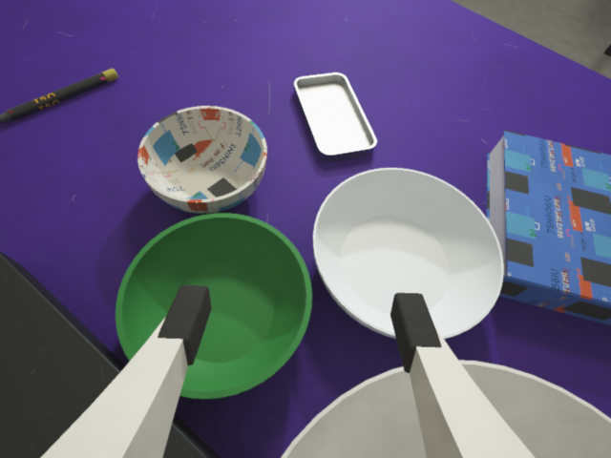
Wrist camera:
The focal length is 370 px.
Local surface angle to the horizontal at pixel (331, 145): 0 degrees
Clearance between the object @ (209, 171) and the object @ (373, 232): 5 cm
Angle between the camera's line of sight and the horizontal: 60 degrees
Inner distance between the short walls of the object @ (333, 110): 9 cm
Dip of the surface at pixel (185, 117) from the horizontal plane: 85 degrees
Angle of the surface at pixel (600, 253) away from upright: 90 degrees
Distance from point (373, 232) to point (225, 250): 10 cm
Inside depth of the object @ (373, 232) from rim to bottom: 3 cm
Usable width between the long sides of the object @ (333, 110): 5 cm
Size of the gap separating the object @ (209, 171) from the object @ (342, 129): 5 cm
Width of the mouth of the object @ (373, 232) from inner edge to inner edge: 12 cm
